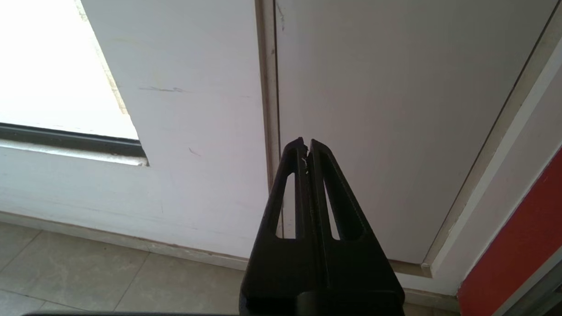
Seen from the camera, of the surface at (367, 62) and the surface at (23, 204) the further one is the surface at (23, 204).
Along the camera's viewing axis, the surface at (252, 127) is 81.2 cm out.
The photo places the surface at (447, 79) at a depth of 64.9 cm.
Measured from the camera, the surface at (277, 47) is 69.2 cm away.
